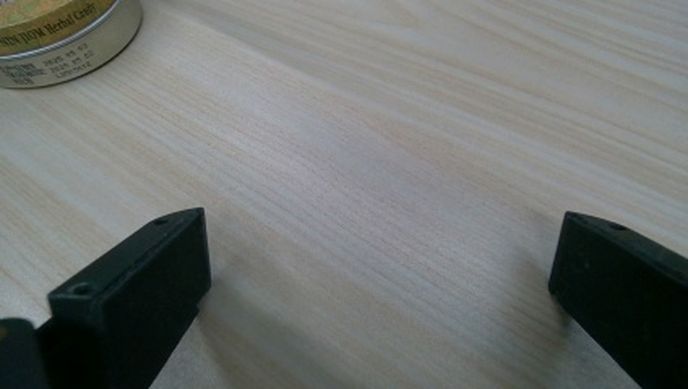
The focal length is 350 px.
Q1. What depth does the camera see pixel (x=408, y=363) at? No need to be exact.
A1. I'd say 9 centimeters.

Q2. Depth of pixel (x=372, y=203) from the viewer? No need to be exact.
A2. Approximately 11 centimeters.

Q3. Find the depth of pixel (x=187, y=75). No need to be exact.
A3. 13 centimeters.

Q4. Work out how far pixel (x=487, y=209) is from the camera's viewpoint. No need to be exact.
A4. Pixel (x=487, y=209) sits about 11 centimeters away.

